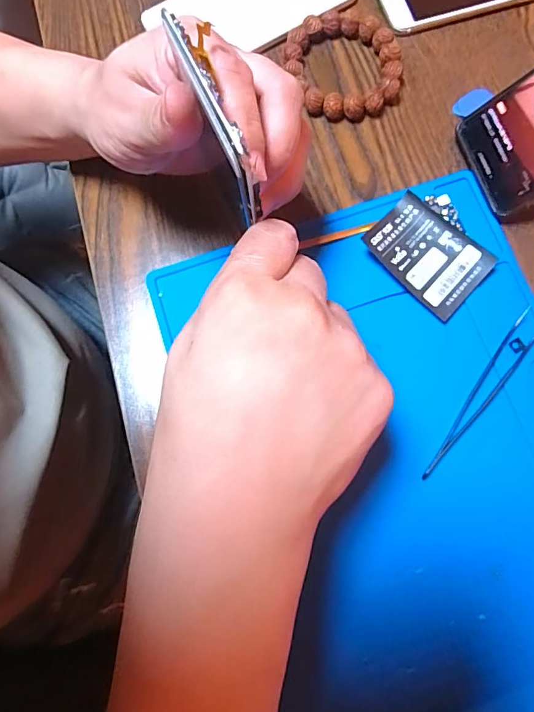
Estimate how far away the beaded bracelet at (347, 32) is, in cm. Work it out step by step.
Endpoints: (282, 64), (403, 64)
Actual size: about 8.7 cm
Size in the image = 403 - 282 = 121 px
Focal length: about 460 px
Distance from the camera = focal length * actual size / size in the image = 460 * 8.7 / 121 = 33.1 cm
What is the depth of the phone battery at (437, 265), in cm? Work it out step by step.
Endpoints: (384, 216), (472, 293)
Actual size: about 7.4 cm
Size in the image = sqrt((472 - 384)^2 + (293 - 216)^2) = 117 px
Distance from the camera = focal length * actual size / size in the image = 460 * 7.4 / 117 = 29.1 cm
